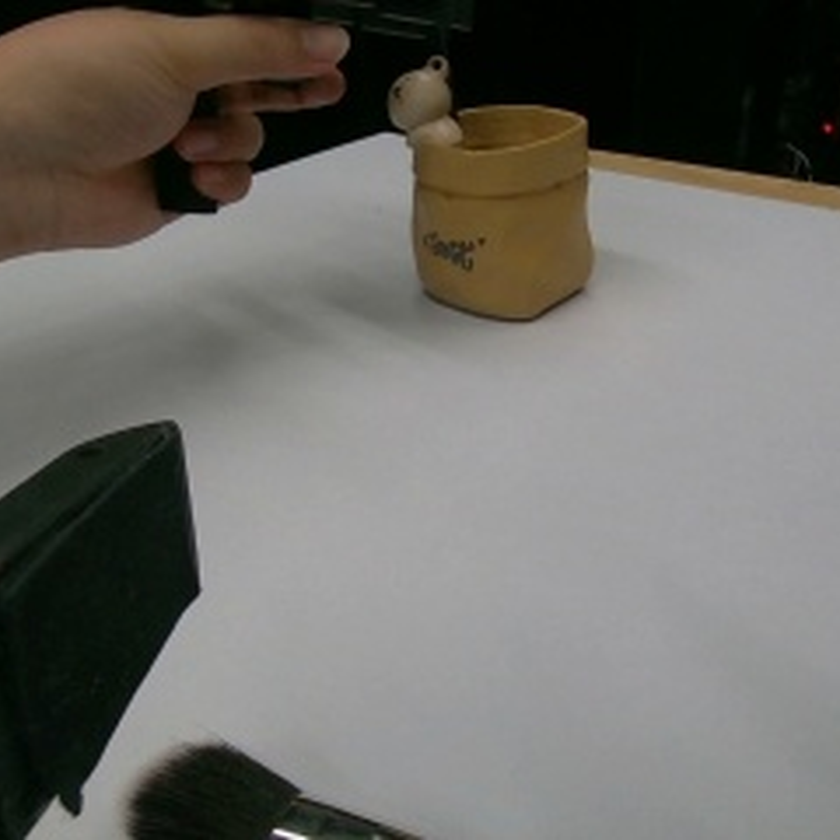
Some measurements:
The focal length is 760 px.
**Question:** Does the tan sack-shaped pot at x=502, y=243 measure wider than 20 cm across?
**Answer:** No

